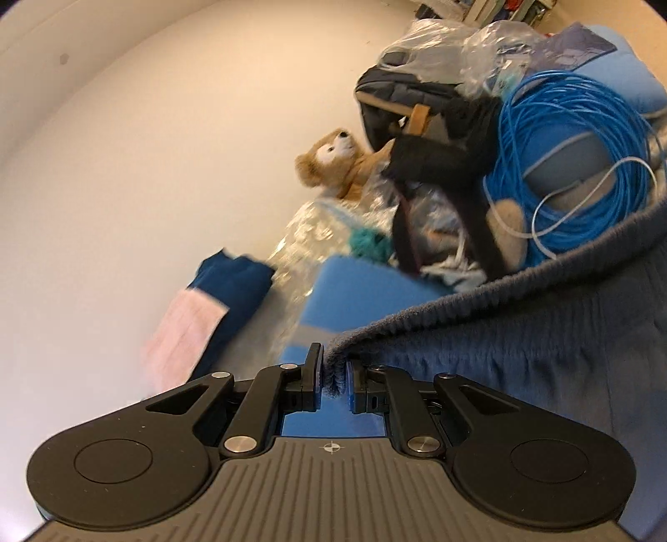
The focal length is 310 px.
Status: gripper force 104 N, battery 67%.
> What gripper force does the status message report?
The reported gripper force is 104 N.
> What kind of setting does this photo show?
A cluttered indoor storage area by a wall
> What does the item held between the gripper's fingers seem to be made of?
It seems to be made of soft, ribbed fabric.
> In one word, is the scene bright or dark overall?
Bright
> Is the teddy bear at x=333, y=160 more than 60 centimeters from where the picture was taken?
yes
